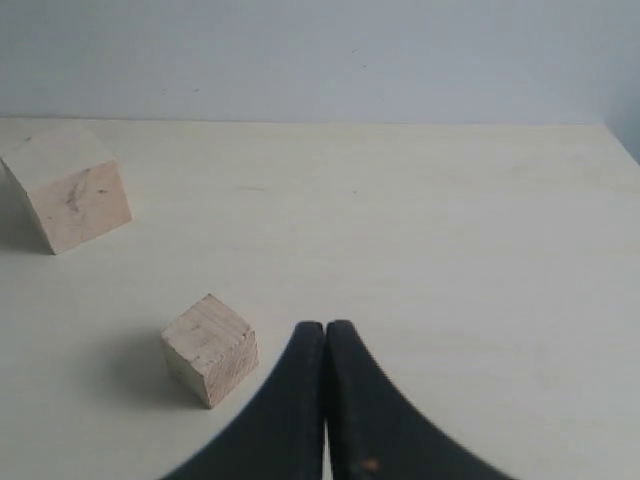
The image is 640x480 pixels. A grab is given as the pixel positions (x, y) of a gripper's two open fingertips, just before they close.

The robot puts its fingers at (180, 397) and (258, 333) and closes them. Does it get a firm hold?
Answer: Yes

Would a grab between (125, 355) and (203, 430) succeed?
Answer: No

